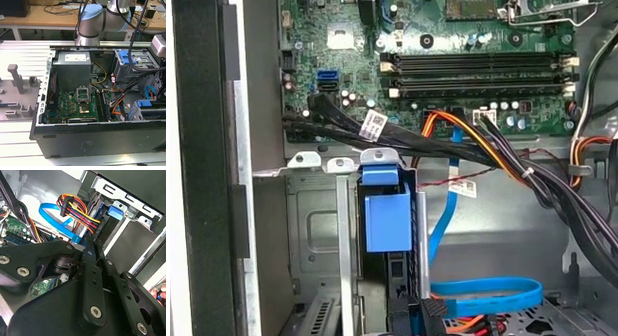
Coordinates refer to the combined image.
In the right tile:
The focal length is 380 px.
distance from pixel (609, 191) to the disk at pixel (386, 219) is roughly 16.9cm
As far as I can tell, pixel (172, 246) is 32.6cm from the camera.
Measured in 3D, the distance from pixel (234, 120) to pixel (172, 246) is 22.9cm.
The depth of the disk at pixel (386, 219) is 17.3cm.
The depth of pixel (172, 138) is 32.4cm.
The image puts pixel (322, 292) at a depth of 32.7cm.
